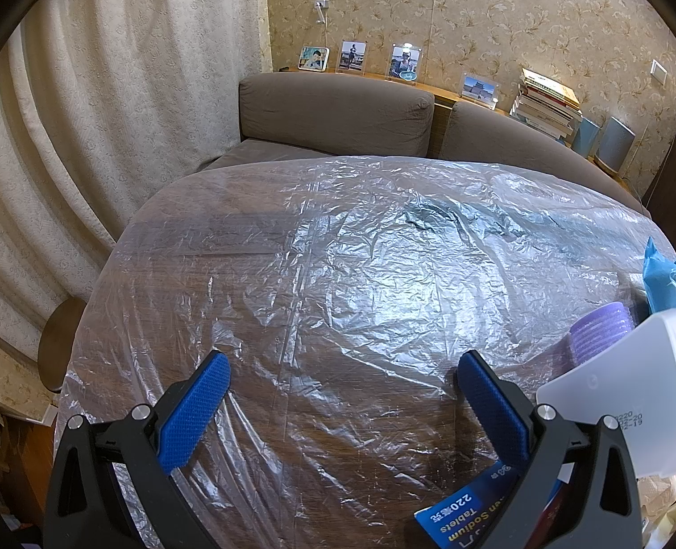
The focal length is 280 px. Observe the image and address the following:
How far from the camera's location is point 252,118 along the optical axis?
114.8 cm

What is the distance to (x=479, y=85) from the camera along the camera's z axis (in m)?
0.78

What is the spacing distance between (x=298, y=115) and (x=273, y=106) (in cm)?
15.1

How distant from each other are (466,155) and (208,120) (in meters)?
1.10

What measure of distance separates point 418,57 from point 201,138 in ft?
3.28

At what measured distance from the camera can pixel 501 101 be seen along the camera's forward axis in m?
0.78

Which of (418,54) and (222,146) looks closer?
(418,54)

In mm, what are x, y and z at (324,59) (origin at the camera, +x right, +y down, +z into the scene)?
(-68, -991, 973)

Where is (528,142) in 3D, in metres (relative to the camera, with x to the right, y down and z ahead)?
(0.615, -0.438, 0.656)

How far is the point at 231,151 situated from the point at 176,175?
0.966 ft

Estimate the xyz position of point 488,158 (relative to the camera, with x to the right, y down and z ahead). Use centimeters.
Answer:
(50.5, -39.9, 76.9)

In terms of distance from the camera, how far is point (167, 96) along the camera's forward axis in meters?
0.76

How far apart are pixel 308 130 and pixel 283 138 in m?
0.15

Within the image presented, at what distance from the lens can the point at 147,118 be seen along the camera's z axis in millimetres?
740

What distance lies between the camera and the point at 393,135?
88.9cm

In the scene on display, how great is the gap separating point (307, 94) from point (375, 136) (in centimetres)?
35.0

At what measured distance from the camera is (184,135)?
951 millimetres

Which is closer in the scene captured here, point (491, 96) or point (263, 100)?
point (491, 96)

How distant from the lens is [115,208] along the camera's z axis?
784 millimetres

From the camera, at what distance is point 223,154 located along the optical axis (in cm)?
120.7
